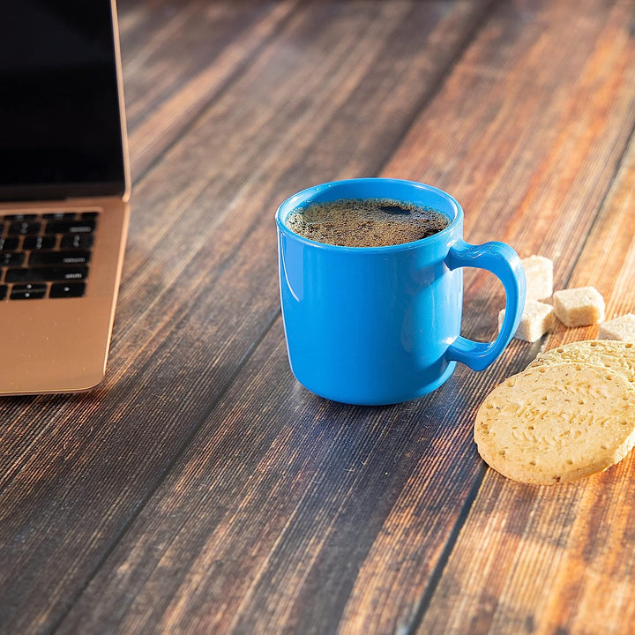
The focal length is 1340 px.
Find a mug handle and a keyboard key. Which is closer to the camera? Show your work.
Mug handle: at (513, 295), depth ≈ 55.1 cm
Keyboard key: at (47, 274), depth ≈ 66.9 cm
Compare the depths: 55.1 < 66.9
Closer: mug handle
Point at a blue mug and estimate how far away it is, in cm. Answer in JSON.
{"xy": [385, 302], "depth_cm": 55.6}
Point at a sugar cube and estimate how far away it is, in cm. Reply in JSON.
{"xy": [578, 306], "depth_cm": 62.7}
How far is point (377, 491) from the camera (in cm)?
54.1
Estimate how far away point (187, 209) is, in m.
0.772
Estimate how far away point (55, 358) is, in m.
0.612
